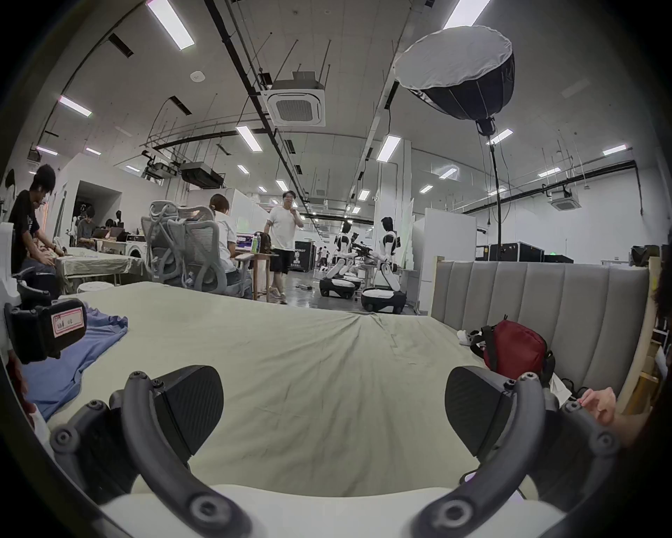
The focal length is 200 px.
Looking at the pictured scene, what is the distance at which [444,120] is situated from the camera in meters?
3.950

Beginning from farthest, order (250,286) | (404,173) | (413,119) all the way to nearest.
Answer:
(404,173)
(413,119)
(250,286)

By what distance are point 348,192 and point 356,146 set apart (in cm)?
230.2

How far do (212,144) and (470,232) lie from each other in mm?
8728

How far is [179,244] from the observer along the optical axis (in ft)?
3.858

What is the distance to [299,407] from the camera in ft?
1.049

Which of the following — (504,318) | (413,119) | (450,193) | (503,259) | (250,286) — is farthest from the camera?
(450,193)

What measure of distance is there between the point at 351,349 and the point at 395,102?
5772 millimetres

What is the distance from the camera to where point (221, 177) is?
6298 mm

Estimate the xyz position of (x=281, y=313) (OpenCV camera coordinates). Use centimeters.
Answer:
(-26.3, 21.2, 91.7)

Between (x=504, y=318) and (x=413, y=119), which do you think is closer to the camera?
(x=504, y=318)

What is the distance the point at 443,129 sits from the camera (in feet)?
14.347

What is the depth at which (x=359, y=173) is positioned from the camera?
22.422ft

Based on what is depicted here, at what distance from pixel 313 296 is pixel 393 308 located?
5.309 ft

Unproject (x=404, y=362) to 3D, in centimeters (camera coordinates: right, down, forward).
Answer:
(20.8, 28.2, 54.1)

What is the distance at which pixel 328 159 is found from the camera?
6.956 meters

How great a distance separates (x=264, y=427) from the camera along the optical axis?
248 millimetres

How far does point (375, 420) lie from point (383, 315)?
2.644 feet

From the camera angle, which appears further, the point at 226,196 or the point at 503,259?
the point at 226,196

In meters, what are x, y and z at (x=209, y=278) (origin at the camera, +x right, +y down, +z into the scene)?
(-0.947, 0.072, 1.299)

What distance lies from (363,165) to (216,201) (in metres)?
6.308

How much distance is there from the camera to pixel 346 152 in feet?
21.026
